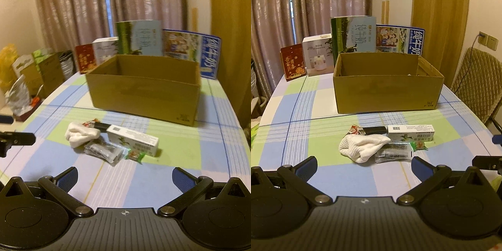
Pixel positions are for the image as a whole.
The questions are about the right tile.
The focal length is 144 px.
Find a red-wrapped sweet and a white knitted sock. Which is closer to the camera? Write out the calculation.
Red-wrapped sweet: at (354, 129), depth ≈ 38.1 cm
White knitted sock: at (363, 147), depth ≈ 29.4 cm
Depths: 29.4 < 38.1
Closer: white knitted sock
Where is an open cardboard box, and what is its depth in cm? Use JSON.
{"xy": [388, 92], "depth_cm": 40.4}
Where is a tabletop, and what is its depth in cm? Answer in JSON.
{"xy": [295, 108], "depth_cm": 46.6}
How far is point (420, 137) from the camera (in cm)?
35.2
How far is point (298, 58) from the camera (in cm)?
57.2
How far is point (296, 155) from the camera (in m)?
0.329
